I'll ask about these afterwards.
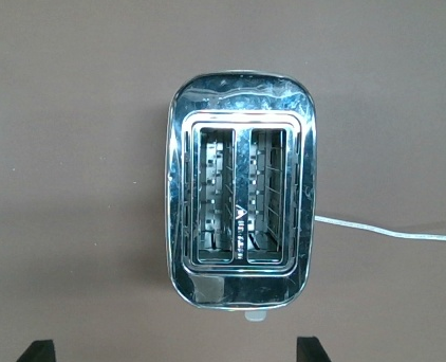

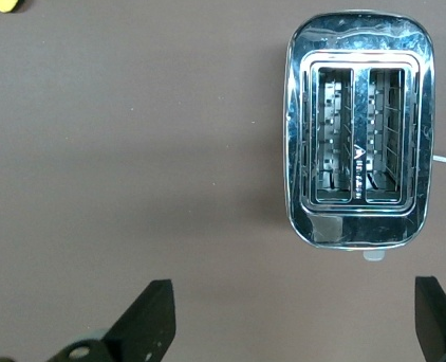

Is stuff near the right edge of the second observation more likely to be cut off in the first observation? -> no
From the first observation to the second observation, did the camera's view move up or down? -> down
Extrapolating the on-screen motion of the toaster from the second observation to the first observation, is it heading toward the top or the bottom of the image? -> the bottom
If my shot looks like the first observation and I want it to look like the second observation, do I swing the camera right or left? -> left
